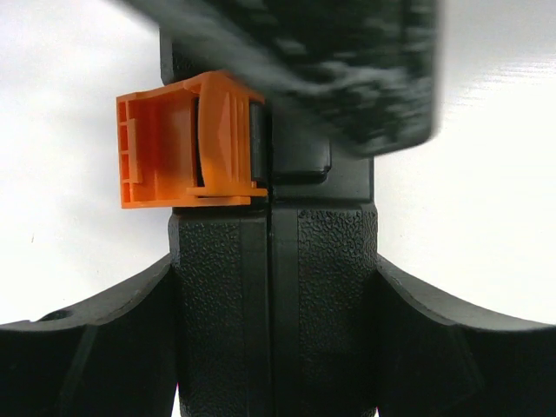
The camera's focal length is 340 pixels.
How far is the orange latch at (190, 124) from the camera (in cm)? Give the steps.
Physical size ≈ 4.0 cm
Edge pixels: (189, 79), (194, 206)
Size in pixels = √((194 - 189)² + (206 - 79)²) = 127 px
Depth = focal length · physical size / size in pixels = 340 · 4.0 / 127 = 10.7 cm
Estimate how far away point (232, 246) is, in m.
0.114
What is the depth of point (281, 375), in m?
0.114
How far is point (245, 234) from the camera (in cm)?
11.3
